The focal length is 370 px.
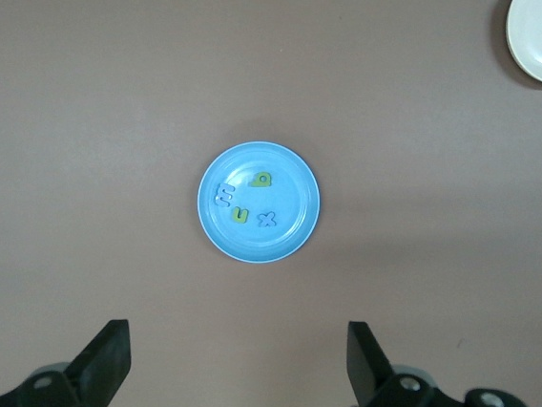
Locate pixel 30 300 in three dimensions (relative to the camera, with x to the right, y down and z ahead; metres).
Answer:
(-0.418, 0.168, 0.627)

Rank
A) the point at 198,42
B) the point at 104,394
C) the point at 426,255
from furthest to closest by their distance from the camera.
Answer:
the point at 426,255 → the point at 198,42 → the point at 104,394

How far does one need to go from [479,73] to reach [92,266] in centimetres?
73.8

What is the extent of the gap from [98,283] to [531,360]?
784 mm

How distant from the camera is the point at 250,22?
605 millimetres

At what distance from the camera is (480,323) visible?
0.67 metres

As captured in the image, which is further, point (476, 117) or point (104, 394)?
point (476, 117)

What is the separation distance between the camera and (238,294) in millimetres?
642

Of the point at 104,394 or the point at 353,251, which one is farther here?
the point at 353,251

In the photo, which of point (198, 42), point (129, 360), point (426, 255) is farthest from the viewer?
point (426, 255)

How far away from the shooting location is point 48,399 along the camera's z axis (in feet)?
0.31

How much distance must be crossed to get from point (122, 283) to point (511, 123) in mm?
723

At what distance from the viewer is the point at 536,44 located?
0.62 meters

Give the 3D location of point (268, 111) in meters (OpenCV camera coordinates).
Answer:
(-0.004, -0.154, 0.618)

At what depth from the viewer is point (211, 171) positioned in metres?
0.60

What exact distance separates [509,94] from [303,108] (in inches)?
13.84

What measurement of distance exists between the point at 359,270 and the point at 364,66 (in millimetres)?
347

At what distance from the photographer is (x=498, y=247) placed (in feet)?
2.15

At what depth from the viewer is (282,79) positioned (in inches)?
24.21

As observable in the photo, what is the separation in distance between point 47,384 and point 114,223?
1.833 feet

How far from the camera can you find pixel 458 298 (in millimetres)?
659

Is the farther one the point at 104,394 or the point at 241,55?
the point at 241,55

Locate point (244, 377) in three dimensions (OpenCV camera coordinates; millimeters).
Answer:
(-47, 310, 656)
